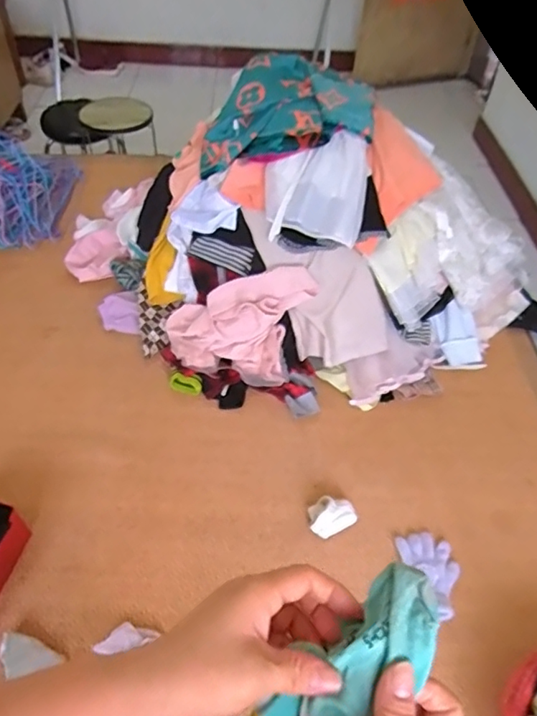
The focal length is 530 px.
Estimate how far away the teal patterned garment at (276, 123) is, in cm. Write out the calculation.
Edge pixels: (204, 134), (373, 97)
True span ≈ 39.4 cm
Span in pixels = √((373 − 204)² + (134 − 97)²) = 173 px
Distance from the camera = focal length × true span / span in pixels = 530 × 39.4 / 173 = 120.7 cm
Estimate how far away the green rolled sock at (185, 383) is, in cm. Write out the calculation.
Edge pixels: (169, 379), (202, 387)
True span ≈ 7.3 cm
Span in pixels = √((202 − 169)² + (387 − 379)²) = 34 px
Distance from the camera = focal length × true span / span in pixels = 530 × 7.3 / 34 = 113.8 cm
